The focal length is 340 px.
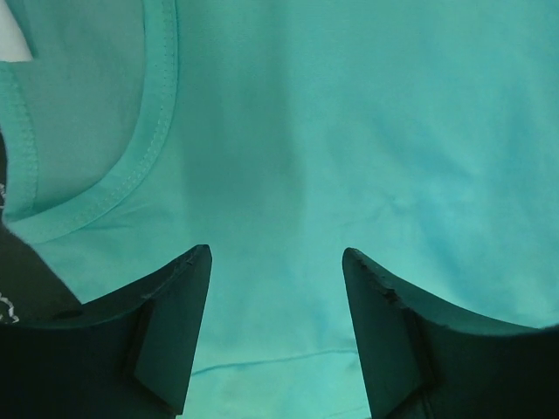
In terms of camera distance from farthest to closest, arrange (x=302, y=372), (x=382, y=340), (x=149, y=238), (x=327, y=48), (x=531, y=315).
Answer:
1. (x=531, y=315)
2. (x=302, y=372)
3. (x=149, y=238)
4. (x=327, y=48)
5. (x=382, y=340)

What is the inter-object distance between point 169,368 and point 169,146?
108 mm

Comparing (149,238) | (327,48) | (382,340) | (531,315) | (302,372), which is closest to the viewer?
(382,340)

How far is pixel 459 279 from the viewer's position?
24.1cm

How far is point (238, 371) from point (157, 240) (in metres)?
0.12

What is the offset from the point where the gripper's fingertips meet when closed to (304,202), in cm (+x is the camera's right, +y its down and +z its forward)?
(1.5, -2.5, 4.5)

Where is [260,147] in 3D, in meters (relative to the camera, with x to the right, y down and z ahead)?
(-0.010, -0.034, 0.178)

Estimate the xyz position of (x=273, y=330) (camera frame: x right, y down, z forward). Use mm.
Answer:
(-5, 79, 229)

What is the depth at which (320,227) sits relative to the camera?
20.3 centimetres

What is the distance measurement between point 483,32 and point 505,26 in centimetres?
1.2

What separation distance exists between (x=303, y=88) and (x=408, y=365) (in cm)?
13.5

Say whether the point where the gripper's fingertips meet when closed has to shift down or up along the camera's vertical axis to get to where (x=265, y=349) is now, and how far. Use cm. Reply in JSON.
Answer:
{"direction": "down", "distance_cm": 7.6}

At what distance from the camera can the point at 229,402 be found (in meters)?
0.25

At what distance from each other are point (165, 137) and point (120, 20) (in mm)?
52

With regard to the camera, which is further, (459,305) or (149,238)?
(459,305)

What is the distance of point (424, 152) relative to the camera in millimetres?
195

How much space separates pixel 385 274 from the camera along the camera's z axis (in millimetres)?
110

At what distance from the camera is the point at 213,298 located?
21.0cm

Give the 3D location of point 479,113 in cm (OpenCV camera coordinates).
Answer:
(11.3, -5.7, 19.1)

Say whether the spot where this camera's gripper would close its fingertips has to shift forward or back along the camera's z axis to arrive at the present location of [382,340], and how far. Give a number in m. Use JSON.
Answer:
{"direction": "back", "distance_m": 0.053}

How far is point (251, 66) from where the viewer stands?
161 mm

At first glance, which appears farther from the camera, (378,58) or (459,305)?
(459,305)

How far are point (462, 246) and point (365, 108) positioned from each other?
0.397 ft

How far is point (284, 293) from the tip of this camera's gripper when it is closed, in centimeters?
7.7

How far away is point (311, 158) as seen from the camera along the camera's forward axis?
18.5cm

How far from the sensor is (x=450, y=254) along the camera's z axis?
23.0 centimetres

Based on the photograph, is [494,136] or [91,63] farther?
[494,136]
